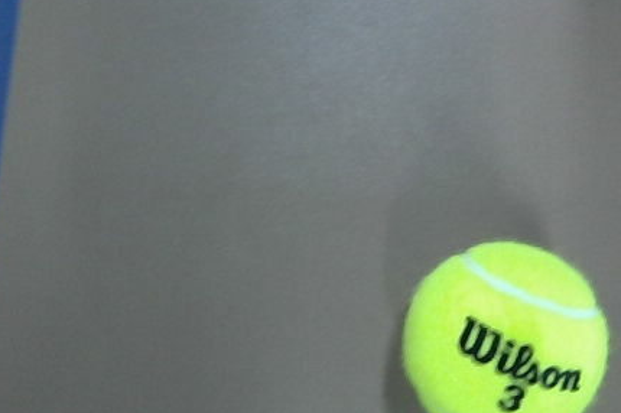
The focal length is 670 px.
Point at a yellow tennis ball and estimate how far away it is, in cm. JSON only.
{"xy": [504, 325], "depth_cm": 20.8}
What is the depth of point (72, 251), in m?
0.25
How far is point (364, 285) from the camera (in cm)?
26.3
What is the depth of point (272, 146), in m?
0.27
